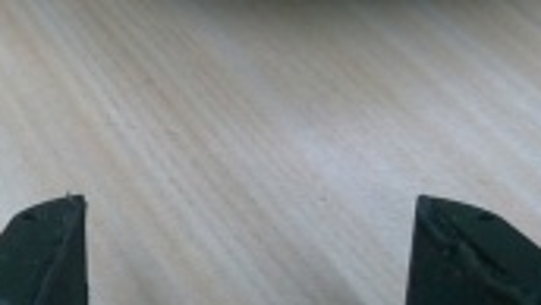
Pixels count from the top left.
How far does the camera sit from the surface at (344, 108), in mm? 142mm
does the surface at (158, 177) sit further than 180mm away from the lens no
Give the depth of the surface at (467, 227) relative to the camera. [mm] 90mm
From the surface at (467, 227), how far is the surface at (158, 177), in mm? 63mm
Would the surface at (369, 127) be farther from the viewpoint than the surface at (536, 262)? yes
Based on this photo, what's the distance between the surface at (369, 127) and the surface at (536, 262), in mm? 62mm
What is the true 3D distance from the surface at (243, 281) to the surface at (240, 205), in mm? 15mm
